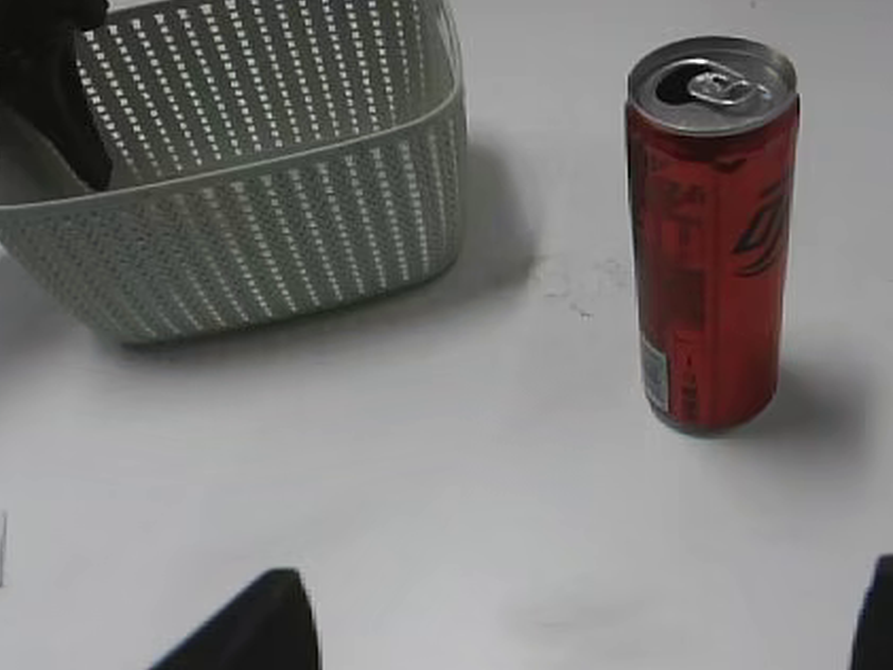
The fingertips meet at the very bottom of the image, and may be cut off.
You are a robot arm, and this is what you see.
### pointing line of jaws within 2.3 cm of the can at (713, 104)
No

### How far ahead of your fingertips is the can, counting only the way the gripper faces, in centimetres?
Approximately 21.7 cm

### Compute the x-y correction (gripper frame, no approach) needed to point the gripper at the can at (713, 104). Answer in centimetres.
4.1 cm right, 3.3 cm up

